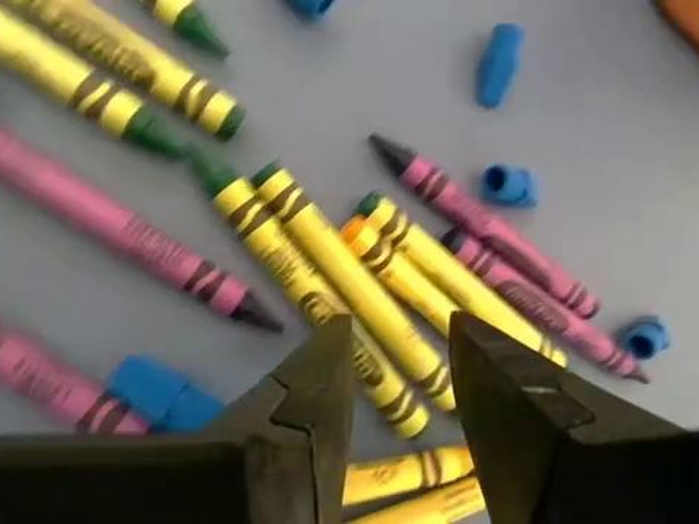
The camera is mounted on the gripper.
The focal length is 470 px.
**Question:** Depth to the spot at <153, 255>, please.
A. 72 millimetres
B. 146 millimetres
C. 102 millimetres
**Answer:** C. 102 millimetres

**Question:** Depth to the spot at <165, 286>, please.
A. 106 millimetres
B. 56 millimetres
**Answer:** A. 106 millimetres

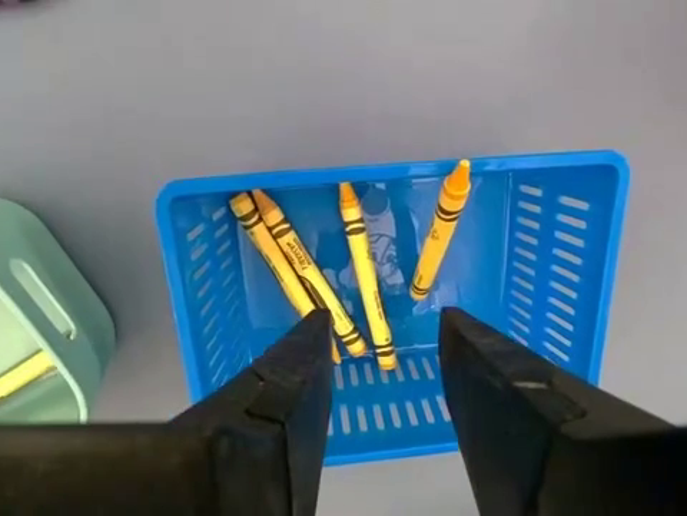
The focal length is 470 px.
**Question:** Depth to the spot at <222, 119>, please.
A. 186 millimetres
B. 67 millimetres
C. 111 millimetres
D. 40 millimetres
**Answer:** A. 186 millimetres

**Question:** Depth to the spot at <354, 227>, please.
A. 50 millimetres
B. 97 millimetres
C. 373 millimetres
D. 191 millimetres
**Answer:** D. 191 millimetres

